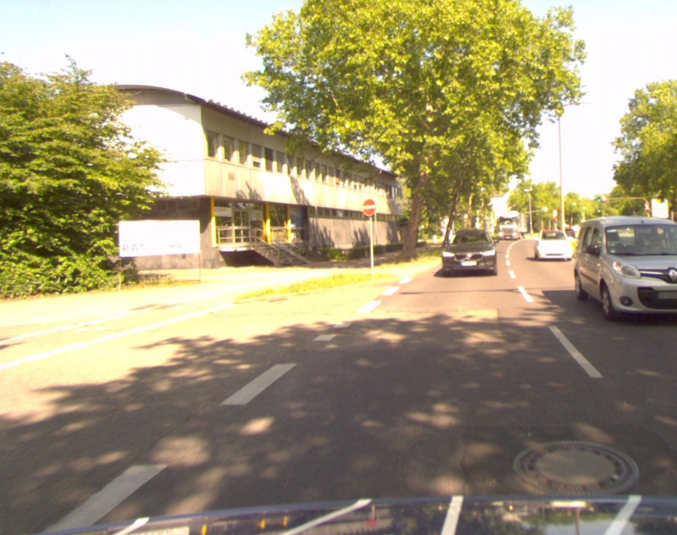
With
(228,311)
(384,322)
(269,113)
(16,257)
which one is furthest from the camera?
(269,113)

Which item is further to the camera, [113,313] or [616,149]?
[616,149]

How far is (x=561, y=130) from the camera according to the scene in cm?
3740

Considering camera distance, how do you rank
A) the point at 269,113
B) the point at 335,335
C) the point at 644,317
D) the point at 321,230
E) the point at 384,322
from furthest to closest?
1. the point at 321,230
2. the point at 269,113
3. the point at 384,322
4. the point at 335,335
5. the point at 644,317

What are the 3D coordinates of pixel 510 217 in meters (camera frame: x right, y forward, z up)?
(23.52, 67.23, 6.62)

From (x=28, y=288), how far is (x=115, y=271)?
3.27 meters

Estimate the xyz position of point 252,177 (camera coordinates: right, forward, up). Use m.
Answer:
(-4.64, 33.10, 5.44)

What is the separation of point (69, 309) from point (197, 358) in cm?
957

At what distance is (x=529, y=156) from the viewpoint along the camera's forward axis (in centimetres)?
3970

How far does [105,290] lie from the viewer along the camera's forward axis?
20.7 meters

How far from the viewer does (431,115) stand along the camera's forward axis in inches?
861

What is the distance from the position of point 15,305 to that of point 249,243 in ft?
54.6

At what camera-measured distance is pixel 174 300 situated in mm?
16629

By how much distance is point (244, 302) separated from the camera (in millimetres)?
14713

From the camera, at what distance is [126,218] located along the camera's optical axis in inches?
846

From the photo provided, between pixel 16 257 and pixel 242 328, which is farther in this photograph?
pixel 16 257

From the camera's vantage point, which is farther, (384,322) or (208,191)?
(208,191)

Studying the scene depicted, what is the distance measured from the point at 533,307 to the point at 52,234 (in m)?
16.5

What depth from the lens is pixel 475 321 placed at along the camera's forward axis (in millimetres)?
9614

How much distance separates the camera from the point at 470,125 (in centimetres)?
3594

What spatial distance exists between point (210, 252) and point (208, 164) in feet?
15.8

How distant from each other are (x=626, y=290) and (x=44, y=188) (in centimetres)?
1729

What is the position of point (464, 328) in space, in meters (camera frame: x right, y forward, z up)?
(2.26, 8.99, -1.06)
